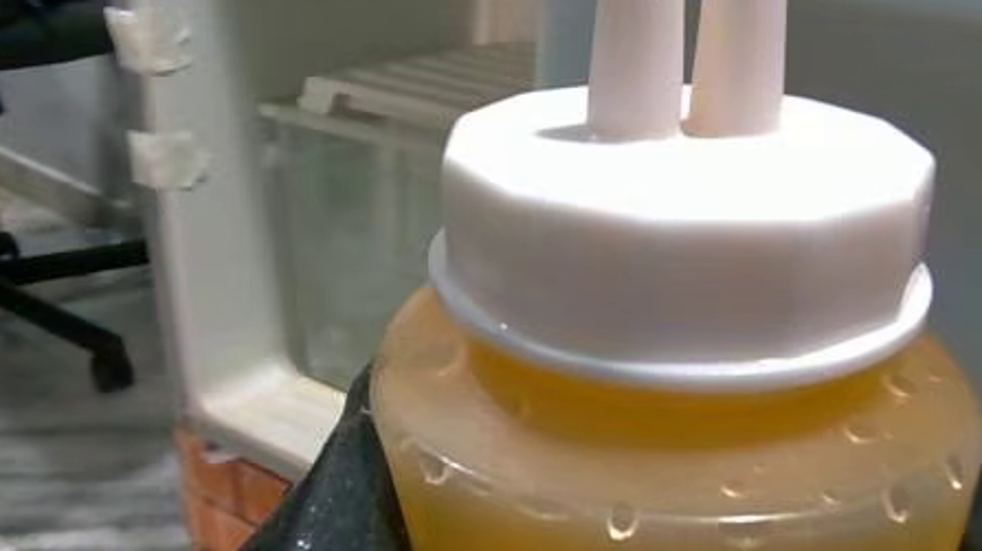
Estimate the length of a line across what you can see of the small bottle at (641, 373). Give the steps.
True span: about 3.9 cm
Edge pixels: (378, 423), (922, 321)
Span in the image = sqrt((922 - 378)^2 + (423 - 321)^2) = 553 px
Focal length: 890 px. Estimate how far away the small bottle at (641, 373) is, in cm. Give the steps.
Distance = focal length * true span / span in the image = 890 * 3.9 / 553 = 6.3 cm
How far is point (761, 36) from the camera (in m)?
0.061
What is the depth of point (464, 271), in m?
0.063
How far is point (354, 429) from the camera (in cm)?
6.8
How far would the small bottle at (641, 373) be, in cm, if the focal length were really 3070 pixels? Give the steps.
Distance = focal length * true span / span in the image = 3070 * 3.9 / 553 = 21.7 cm
